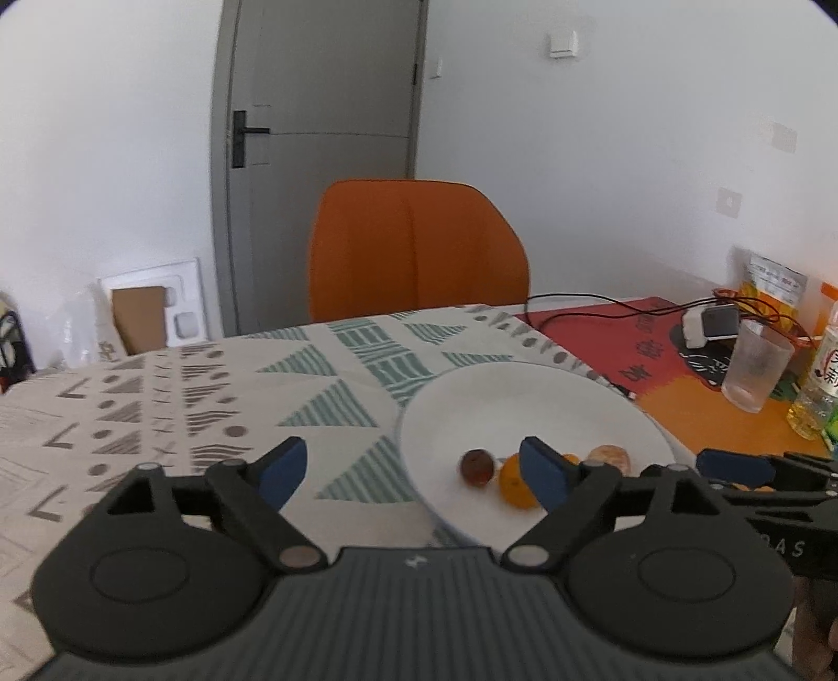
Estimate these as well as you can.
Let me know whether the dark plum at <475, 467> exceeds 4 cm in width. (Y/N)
N.
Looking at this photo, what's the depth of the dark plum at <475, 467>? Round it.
Depth: 25 cm.
